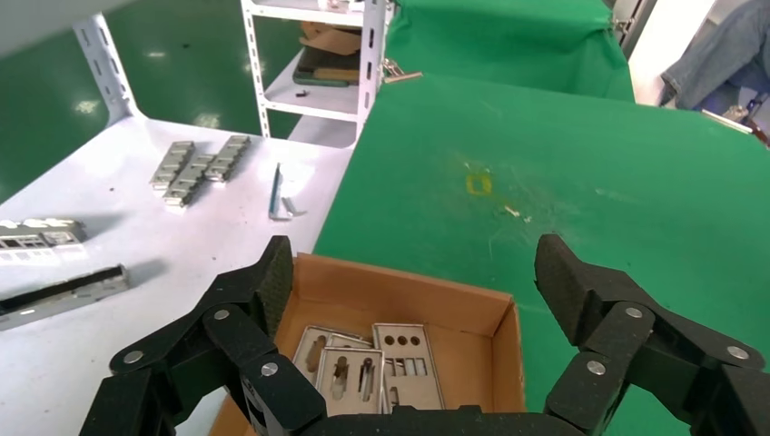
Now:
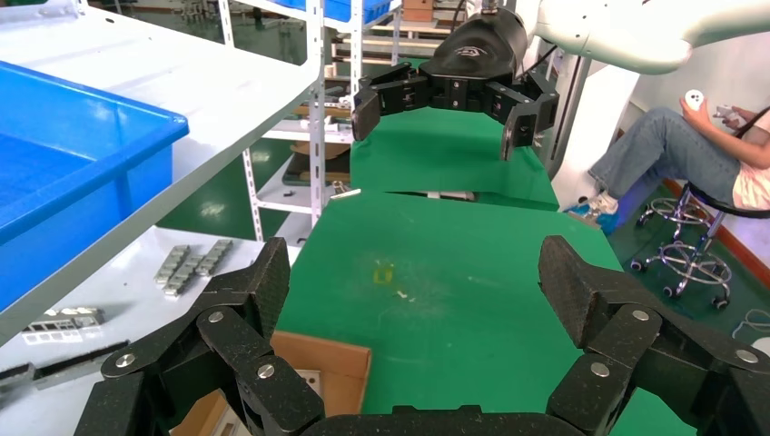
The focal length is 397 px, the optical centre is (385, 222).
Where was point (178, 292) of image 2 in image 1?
[184, 201]
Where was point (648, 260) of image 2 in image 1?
hidden
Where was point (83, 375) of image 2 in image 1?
[60, 312]
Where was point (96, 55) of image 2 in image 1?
out of view
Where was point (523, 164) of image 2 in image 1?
[601, 58]
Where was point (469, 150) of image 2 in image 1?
[537, 37]
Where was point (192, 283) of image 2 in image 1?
[202, 191]
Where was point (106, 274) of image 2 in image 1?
[85, 176]
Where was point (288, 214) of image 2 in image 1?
[300, 118]
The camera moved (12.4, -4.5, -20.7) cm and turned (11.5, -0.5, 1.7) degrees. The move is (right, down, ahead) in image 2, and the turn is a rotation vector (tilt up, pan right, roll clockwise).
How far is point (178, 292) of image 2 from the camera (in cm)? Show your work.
Same point in image 1: (184, 201)
Lens distortion: small
Corrected for the turn = (184, 201) rotated by (-11.5, 0.5, -1.7) degrees = (187, 287)
Disparity in x = 187 − 178 = 9 px, too small to triangulate
Depth by eye ≈ 78.6 cm
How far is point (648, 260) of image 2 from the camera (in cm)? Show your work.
Same point in image 1: hidden, so can't triangulate
Depth by eye ≈ 213.3 cm
